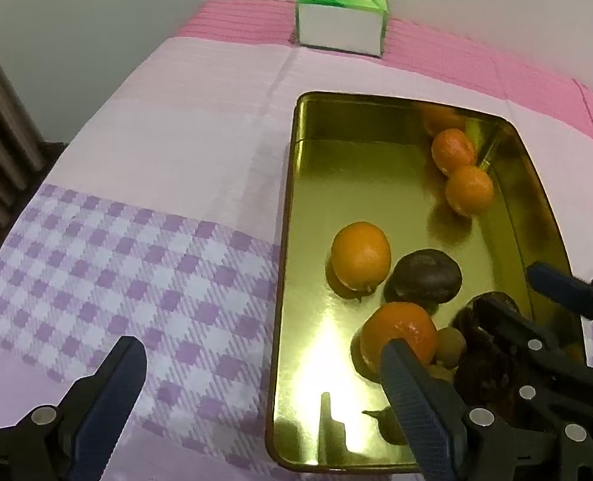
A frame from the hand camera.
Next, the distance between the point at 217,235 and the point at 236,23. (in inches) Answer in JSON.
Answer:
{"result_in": 12.7}
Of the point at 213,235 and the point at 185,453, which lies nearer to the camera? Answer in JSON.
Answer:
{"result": "point at 185,453"}
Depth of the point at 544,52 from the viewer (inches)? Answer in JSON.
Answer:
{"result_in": 15.0}
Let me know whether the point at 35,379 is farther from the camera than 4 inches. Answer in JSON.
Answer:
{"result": true}
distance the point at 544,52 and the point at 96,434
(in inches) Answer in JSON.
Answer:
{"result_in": 23.8}
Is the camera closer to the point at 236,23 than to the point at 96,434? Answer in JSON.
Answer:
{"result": false}
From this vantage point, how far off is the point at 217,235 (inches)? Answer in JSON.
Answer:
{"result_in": 9.2}
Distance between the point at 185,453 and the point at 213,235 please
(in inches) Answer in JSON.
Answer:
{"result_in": 5.4}
